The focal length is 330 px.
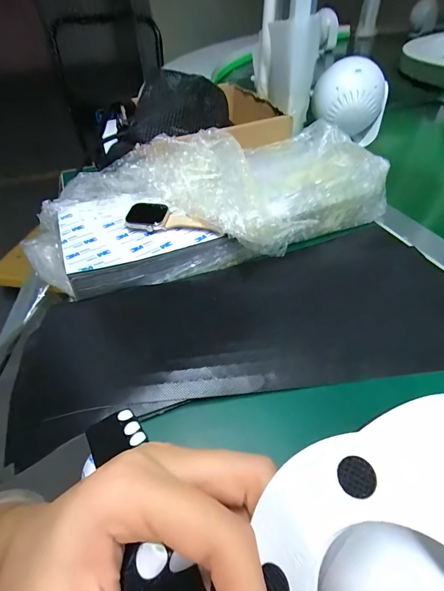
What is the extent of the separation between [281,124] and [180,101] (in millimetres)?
128

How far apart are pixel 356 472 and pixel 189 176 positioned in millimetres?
319

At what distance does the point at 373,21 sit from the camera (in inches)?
58.41

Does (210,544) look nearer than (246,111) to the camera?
Yes

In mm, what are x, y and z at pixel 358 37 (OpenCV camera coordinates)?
(620, -1168, 1488)

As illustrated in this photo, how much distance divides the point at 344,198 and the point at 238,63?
3.536ft

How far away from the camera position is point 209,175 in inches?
13.48

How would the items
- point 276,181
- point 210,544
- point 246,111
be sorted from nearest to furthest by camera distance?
point 210,544, point 276,181, point 246,111

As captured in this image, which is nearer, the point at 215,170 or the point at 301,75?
the point at 215,170

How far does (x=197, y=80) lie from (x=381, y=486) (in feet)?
1.468

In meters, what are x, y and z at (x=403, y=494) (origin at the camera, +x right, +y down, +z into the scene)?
(0.044, 0.049, 0.080)

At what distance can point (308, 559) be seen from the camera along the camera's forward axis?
8.8cm

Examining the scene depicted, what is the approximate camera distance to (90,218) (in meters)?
0.349

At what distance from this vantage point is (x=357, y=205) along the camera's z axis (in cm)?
35.5

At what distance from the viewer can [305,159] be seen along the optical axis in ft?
1.342

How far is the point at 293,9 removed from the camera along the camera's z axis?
41.9cm

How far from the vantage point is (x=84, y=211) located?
1.161 ft

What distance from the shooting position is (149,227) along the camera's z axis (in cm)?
32.4

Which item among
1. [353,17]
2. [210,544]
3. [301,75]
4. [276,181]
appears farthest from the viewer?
[353,17]

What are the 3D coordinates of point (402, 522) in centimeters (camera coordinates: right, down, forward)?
(4.3, 5.4, 7.8)

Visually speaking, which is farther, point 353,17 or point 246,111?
point 353,17

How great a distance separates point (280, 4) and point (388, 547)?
1.961ft

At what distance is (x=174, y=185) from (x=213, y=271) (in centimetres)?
9.9
